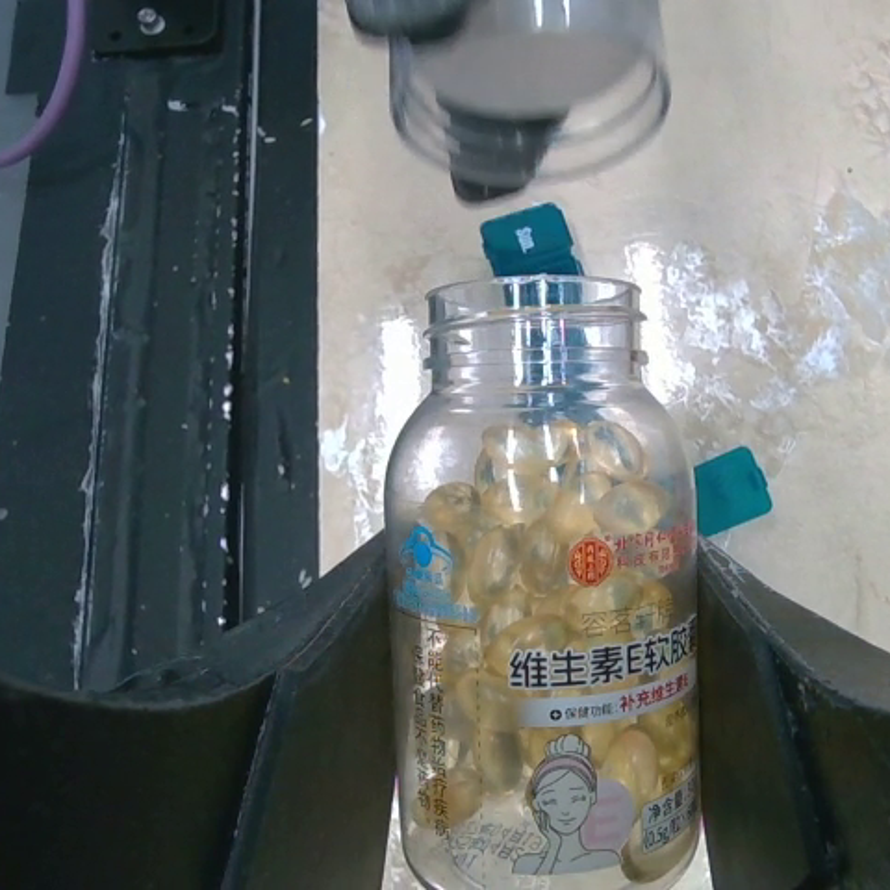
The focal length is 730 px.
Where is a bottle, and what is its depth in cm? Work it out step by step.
Position in the image: (542, 495)
Edges: (390, 585), (694, 582)
Apparent span = sqrt((694 - 390)**2 + (585 - 582)**2) = 304 px
Real span ~ 4.6 cm
Distance = focal length * real span / apparent span = 730 * 4.6 / 304 = 11.0 cm
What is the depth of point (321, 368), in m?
0.351
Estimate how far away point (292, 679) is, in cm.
7.5
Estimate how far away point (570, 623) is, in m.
0.098
